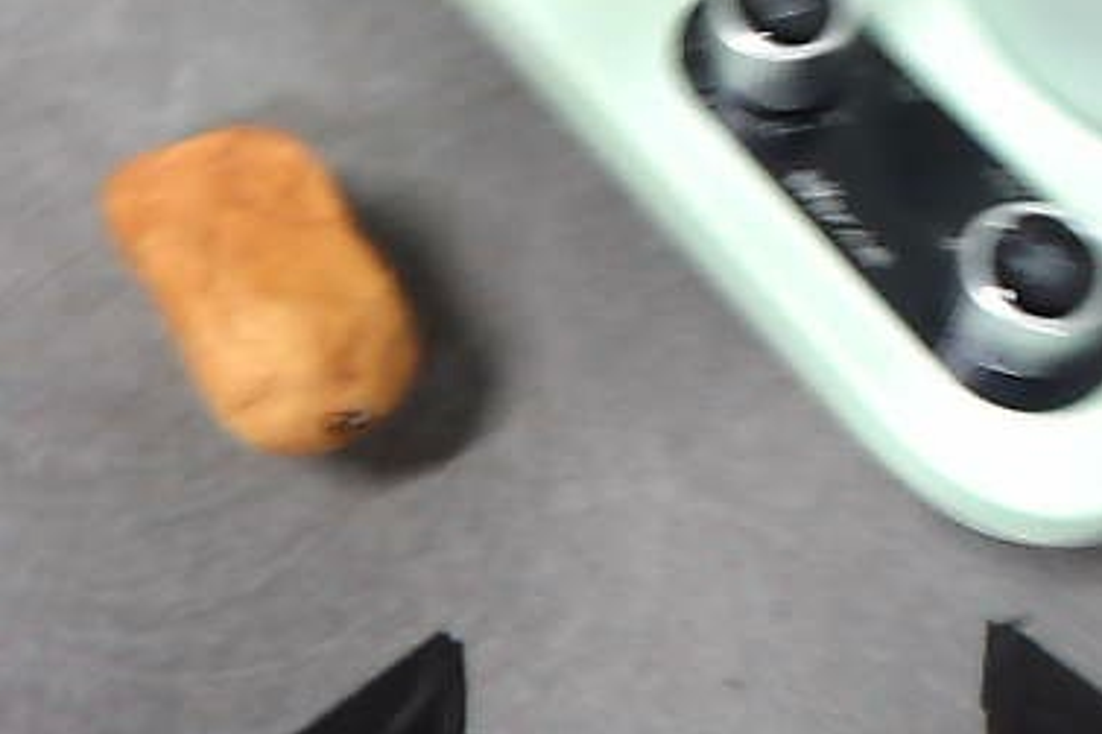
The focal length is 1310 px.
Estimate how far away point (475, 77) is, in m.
0.379
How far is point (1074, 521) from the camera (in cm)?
27.6
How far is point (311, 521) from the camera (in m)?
0.317
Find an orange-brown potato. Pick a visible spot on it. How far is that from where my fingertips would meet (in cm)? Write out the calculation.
Where the fingertips would meet: pixel (732, 674), depth ≈ 12.3 cm
Orange-brown potato: pixel (264, 288), depth ≈ 28.9 cm
Forward = object depth − fingertip depth = 28.9 − 12.3 = 16.6 cm
Right of the fingertips ≈ -10.1 cm
Down from the fingertips ≈ -4.5 cm
Total distance = √(forward² + right² + down²) = √(16.6² + (-10.1)² + (-4.5)²) = 19.9 cm
